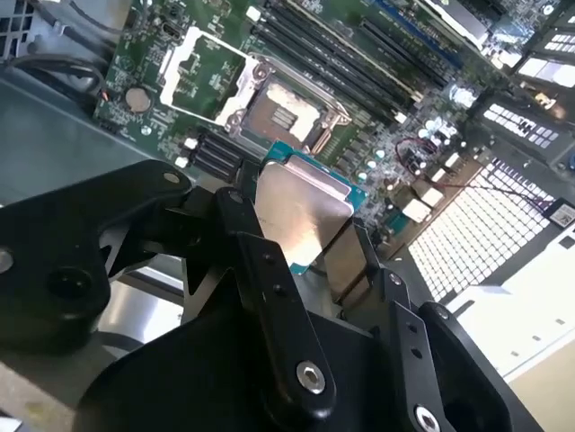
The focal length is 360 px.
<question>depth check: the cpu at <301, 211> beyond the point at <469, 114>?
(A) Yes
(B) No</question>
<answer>B</answer>
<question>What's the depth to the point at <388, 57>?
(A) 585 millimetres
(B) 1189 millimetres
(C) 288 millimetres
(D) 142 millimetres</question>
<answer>C</answer>
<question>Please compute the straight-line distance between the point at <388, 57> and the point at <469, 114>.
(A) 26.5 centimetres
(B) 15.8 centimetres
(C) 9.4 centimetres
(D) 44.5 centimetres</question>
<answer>C</answer>
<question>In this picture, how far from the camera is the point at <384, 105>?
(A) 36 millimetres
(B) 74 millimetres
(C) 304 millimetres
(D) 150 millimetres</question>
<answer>C</answer>
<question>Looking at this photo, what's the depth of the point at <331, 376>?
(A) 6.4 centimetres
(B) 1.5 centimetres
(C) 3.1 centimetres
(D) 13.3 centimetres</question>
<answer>A</answer>
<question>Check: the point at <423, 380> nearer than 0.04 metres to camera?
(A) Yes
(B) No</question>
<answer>B</answer>
